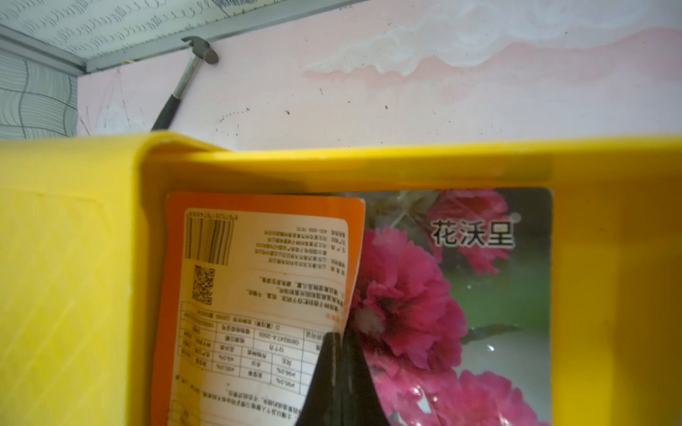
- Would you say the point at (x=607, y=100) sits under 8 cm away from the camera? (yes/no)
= no
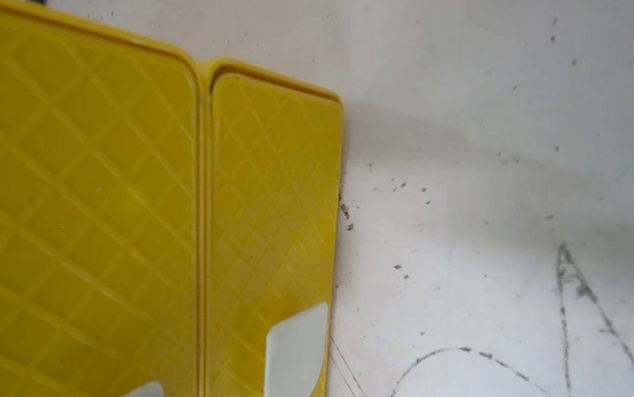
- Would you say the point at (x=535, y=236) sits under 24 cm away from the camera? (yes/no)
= yes
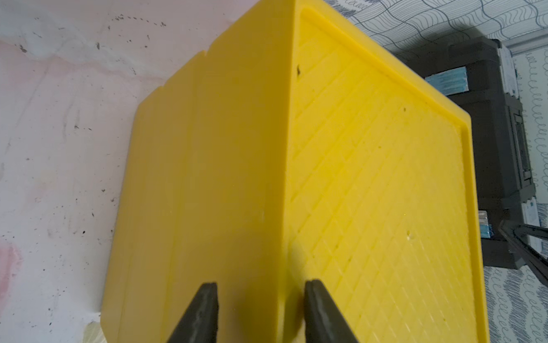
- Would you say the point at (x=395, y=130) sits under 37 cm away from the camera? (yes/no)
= yes
